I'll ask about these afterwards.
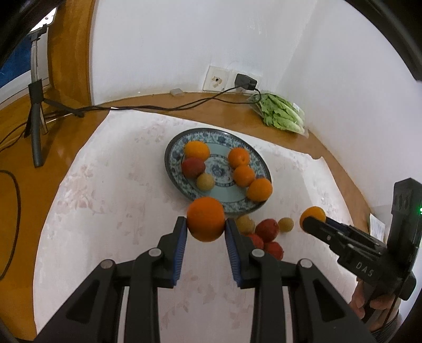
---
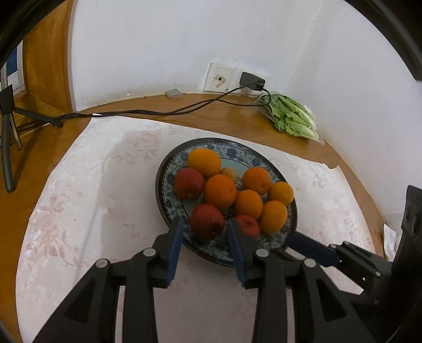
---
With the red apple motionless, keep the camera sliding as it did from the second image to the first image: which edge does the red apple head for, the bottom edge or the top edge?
The top edge

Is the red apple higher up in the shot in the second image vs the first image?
No

